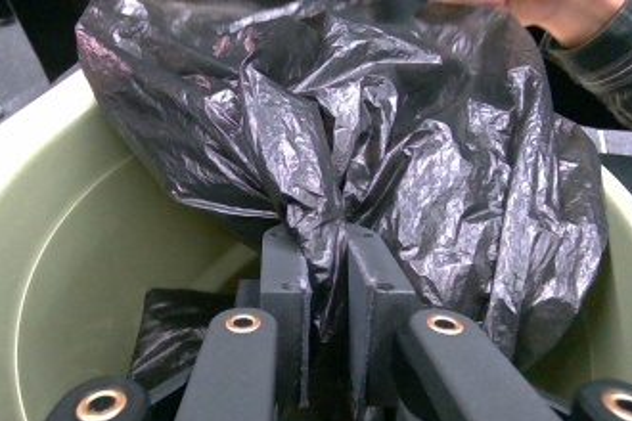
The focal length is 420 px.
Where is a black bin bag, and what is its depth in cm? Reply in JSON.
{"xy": [313, 115], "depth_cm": 12.3}
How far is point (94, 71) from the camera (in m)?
0.14
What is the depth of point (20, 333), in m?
0.14
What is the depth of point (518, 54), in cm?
16.4
